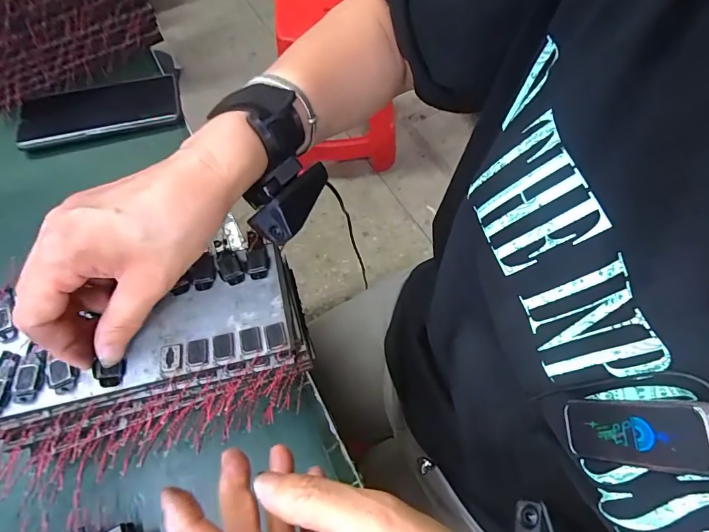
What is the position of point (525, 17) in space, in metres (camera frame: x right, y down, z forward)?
(0.095, -0.137, 0.229)

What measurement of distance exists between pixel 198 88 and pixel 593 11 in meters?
1.570

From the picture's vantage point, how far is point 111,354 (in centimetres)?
24.8

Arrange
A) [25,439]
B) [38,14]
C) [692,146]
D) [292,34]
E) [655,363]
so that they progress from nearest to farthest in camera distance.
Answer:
1. [692,146]
2. [655,363]
3. [25,439]
4. [38,14]
5. [292,34]

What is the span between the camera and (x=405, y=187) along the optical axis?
4.203ft

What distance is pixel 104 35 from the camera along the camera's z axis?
0.473 m

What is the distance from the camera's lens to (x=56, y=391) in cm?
25.0

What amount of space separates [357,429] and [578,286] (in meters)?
0.363

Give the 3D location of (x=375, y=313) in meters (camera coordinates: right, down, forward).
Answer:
(0.027, 0.060, 0.518)

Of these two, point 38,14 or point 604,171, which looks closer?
point 604,171

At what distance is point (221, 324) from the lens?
0.273 m

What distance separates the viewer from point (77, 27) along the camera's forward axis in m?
0.455

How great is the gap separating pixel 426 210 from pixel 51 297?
1115 millimetres

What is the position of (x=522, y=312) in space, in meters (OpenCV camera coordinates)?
(0.095, 0.026, 0.234)

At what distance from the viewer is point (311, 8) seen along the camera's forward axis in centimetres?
105.2

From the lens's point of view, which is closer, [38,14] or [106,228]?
[106,228]

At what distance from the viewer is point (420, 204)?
1258 mm

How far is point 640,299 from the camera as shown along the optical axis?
0.175 m

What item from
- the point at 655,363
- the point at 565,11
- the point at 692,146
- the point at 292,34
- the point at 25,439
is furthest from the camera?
the point at 292,34

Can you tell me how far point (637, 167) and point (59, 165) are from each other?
1.636ft

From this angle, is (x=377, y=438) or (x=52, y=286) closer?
(x=52, y=286)

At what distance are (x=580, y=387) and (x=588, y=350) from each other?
0.022 m

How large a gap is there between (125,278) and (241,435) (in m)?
0.148
